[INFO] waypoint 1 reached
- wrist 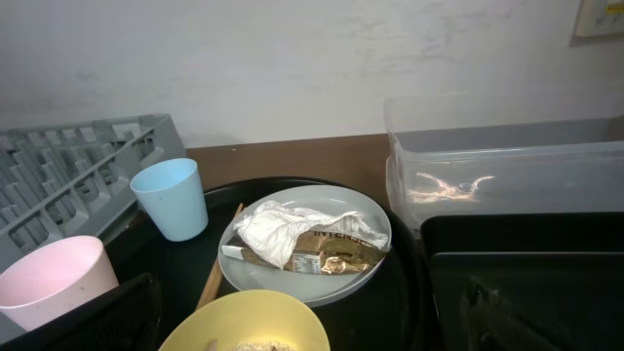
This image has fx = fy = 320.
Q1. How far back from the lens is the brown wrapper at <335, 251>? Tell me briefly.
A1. Roughly 12.2 inches.

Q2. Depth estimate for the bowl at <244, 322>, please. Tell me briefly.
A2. About 9.9 inches.

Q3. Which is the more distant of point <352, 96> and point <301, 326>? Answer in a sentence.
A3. I think point <352, 96>.

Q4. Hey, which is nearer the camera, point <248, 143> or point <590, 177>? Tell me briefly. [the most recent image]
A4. Going with point <590, 177>.

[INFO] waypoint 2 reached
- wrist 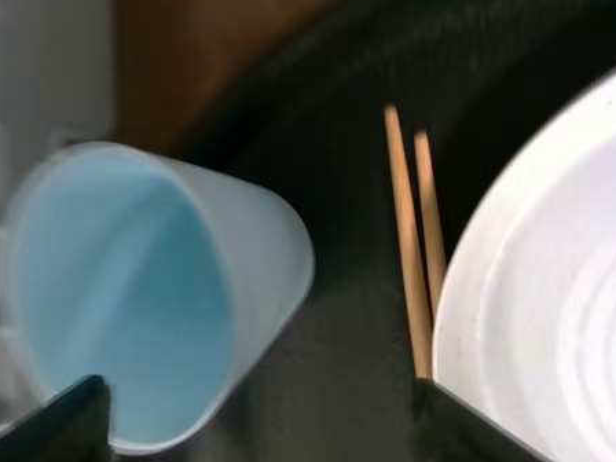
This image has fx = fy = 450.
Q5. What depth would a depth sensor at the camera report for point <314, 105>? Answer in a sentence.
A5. I'd estimate 6.8 inches.

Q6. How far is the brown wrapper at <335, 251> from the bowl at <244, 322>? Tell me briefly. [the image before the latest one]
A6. roughly 4.2 inches

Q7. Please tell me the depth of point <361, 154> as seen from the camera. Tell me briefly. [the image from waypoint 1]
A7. Around 21.8 inches.

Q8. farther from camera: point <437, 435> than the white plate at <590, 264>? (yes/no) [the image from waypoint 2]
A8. no

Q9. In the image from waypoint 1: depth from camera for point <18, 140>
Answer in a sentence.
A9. The depth is 24.2 inches.

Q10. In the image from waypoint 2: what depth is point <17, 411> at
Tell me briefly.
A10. 6.6 inches from the camera.

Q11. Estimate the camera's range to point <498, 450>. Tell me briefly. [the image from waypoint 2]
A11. Depth: 2.6 inches.

